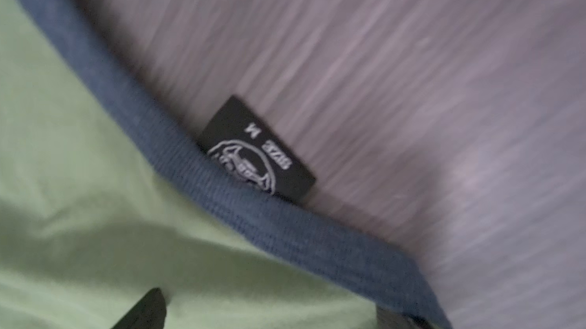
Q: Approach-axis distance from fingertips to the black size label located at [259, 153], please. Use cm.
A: 1.6
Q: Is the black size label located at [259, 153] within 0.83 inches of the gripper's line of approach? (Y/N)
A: N
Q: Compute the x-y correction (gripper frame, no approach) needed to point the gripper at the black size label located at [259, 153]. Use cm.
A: 0.8 left, then 4.7 up
